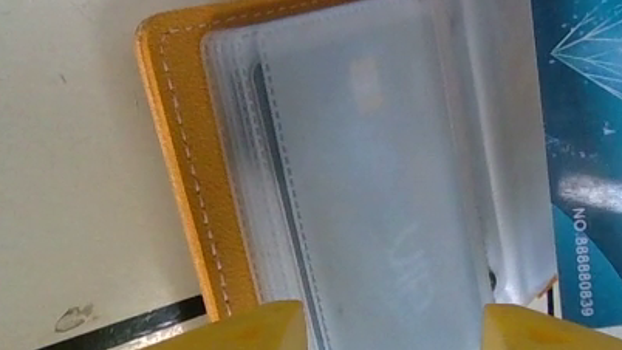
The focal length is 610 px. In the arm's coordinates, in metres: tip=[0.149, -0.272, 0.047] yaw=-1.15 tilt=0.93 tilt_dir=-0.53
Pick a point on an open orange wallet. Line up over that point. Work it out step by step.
Open orange wallet: pixel (353, 183)
Where the gripper would land: (280, 296)
Offset right in the picture ≈ 0.017 m
Offset up in the picture ≈ 0.020 m
Picture right, in the arm's axes = (cos(yaw), sin(yaw)) = (cos(-1.15), sin(-1.15)) = (0.408, -0.913)
Picture up, in the arm's axes = (-sin(yaw), cos(yaw)) = (0.913, 0.408)
Move = offset right × picture right + offset up × picture up = 0.017 × (0.408, -0.913) + 0.020 × (0.913, 0.408) = (0.025, -0.007) m
Goal = tip + move = (0.149, -0.272) + (0.025, -0.007) = (0.174, -0.279) m
Length of the move = √(0.025² + (-0.007)²) = 0.026 m
Lined up before moving (within 0.02 m)? 0.026 ≥ 0.02, so no
